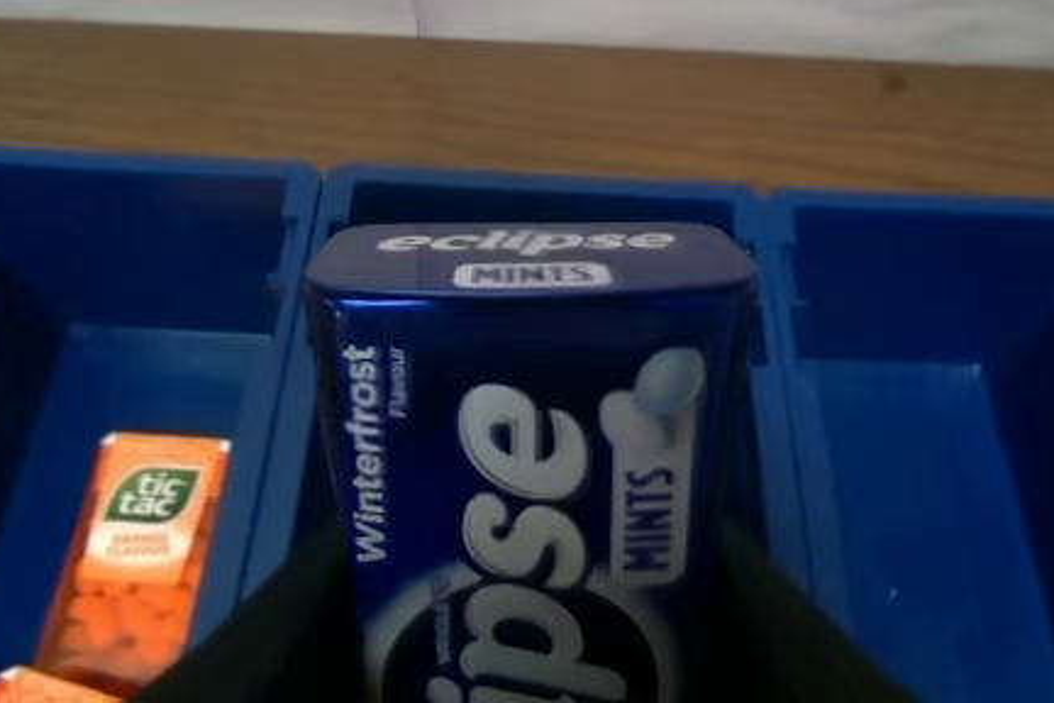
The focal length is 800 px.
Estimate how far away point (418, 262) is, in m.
0.07
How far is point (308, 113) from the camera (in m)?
0.29
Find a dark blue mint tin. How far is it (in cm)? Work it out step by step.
Position in the image: (528, 484)
Edges: (333, 462), (723, 462)
Span in pixels = 723 − 333 = 390 px
True span ≈ 3.5 cm
Depth = focal length × true span ÷ span in pixels = 800 × 3.5 ÷ 390 = 7.2 cm
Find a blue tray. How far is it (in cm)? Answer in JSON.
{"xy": [991, 252], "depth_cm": 19.8}
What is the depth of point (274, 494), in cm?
14.5
